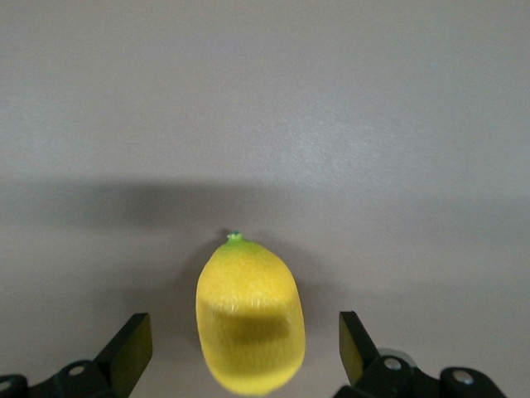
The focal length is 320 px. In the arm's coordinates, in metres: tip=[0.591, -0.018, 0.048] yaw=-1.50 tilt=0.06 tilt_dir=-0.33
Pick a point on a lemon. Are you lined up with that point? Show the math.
Lemon: pixel (247, 304)
Where the gripper would land: (245, 317)
Gap right in the picture ≈ 0.001 m
Gap up in the picture ≈ 0.008 m
Picture right, in the arm's axes = (cos(yaw), sin(yaw)) = (cos(-1.50), sin(-1.50)) = (0.071, -0.997)
Picture up, in the arm's axes = (-sin(yaw), cos(yaw)) = (0.997, 0.071)
Move = gap right * picture right + gap up * picture up = 0.001 * (0.071, -0.997) + 0.008 * (0.997, 0.071) = (0.008, 0.000) m
Target = tip + move = (0.591, -0.018) + (0.008, 0.000) = (0.599, -0.018) m
Length of the move = sqrt(0.008^2 + 0.000^2) = 0.008 m
Lined up (within 0.02 m)? 0.008 < 0.02, so yes
